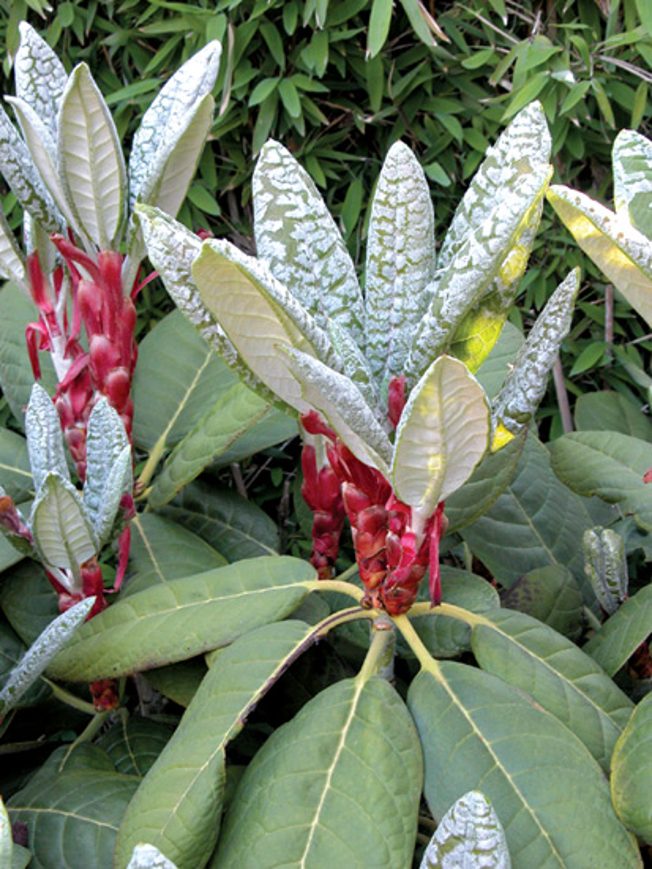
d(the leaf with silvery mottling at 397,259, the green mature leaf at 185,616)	27.6cm.
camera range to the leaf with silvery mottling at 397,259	88.4cm.
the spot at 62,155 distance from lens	98.2cm.
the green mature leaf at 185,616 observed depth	89.9cm.
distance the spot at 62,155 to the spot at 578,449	44.8cm.
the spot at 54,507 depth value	91.0cm.
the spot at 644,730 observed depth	79.4cm.
